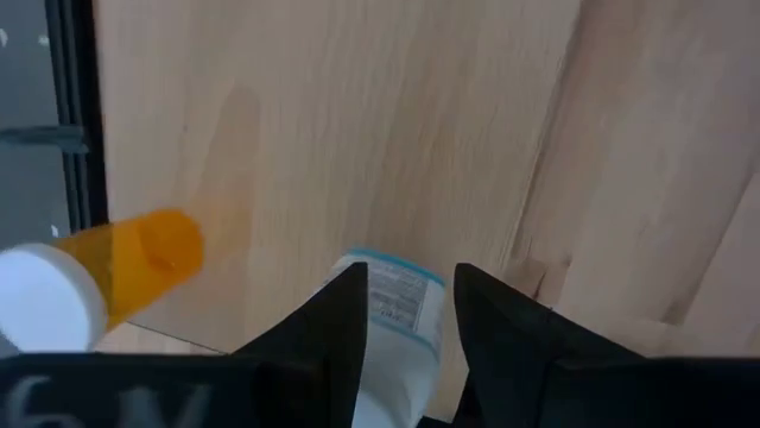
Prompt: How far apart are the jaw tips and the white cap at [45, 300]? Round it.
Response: approx 5 inches

